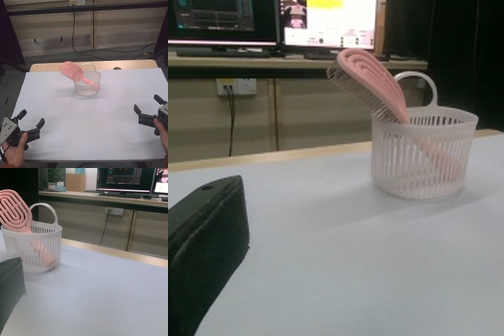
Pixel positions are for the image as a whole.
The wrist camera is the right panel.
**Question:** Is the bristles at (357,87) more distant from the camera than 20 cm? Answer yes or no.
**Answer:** yes

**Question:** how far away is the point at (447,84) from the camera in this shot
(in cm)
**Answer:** 137.9 cm

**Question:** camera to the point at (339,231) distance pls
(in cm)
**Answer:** 30.3 cm

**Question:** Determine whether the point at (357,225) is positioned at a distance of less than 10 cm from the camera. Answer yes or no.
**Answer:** no

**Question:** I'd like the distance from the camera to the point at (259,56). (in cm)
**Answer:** 149.4 cm

